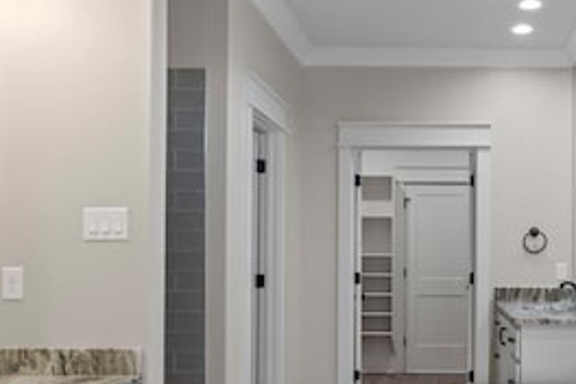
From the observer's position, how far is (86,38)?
267 centimetres

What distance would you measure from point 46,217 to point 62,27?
0.68 meters

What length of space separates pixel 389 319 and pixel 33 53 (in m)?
5.08

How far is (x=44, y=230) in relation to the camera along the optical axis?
8.71ft

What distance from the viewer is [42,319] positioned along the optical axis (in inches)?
103

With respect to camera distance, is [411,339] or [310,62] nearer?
[310,62]

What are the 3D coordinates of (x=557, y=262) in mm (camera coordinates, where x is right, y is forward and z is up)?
(1885, 4364, -489)

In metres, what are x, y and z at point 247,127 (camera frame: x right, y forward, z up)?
(-0.18, 3.64, 0.33)

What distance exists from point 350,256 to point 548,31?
2.03 metres

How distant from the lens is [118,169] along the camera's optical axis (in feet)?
8.52

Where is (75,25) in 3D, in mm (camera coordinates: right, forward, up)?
(-721, 2681, 585)

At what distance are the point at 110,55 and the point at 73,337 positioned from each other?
3.35ft

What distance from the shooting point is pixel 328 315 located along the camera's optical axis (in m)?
4.69

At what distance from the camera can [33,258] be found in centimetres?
265

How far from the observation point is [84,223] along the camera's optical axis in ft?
8.59

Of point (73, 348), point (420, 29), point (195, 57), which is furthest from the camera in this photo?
point (420, 29)

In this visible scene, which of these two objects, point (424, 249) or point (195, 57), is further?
point (424, 249)

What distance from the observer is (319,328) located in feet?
15.4

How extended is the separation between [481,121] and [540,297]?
4.36 feet

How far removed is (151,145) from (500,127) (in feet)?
9.30

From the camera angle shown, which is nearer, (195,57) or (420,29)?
(195,57)

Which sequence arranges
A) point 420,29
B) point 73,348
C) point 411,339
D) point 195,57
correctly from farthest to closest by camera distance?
1. point 411,339
2. point 420,29
3. point 195,57
4. point 73,348

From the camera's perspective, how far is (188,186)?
3483mm
